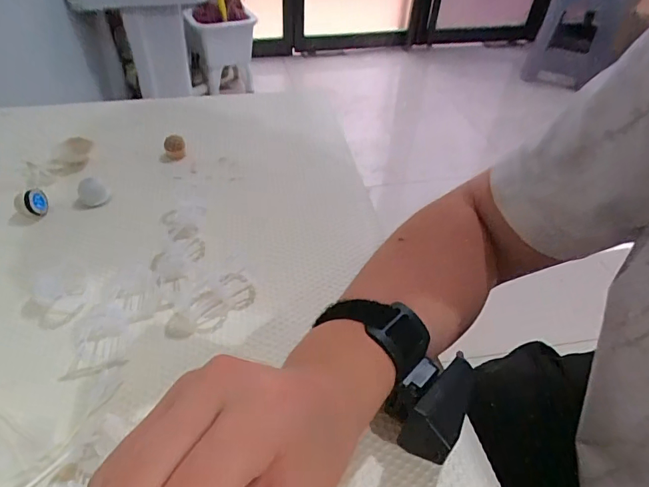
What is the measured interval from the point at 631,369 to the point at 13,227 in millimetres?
531

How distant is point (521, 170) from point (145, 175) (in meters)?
0.375

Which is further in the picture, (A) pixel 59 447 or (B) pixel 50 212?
(B) pixel 50 212

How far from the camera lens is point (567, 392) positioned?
0.445 meters

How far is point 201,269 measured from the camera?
1.273 ft

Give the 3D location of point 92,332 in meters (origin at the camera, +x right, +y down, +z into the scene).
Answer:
(-0.182, 0.070, 0.332)

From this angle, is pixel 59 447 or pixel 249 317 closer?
pixel 59 447

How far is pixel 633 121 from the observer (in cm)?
27.4

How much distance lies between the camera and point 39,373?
30.9 cm

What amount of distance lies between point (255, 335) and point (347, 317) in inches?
3.83

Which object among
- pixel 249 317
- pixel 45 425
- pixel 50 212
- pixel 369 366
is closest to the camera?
pixel 369 366

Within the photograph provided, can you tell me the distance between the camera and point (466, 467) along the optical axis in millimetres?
283

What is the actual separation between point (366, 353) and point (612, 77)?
0.752 feet

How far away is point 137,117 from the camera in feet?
1.923

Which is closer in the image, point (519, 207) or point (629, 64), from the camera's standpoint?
point (629, 64)

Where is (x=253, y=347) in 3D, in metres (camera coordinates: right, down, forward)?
(-0.056, 0.081, 0.341)

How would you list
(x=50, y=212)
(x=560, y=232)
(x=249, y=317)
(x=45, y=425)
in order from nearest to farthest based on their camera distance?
(x=45, y=425) < (x=560, y=232) < (x=249, y=317) < (x=50, y=212)

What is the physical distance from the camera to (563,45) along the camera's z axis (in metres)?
2.204

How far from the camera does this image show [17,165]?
49.7cm

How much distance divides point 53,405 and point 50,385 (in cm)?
1.8

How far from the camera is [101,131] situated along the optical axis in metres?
0.550

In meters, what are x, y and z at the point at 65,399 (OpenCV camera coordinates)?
(-0.182, 0.110, 0.298)

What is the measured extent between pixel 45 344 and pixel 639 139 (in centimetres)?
43.0
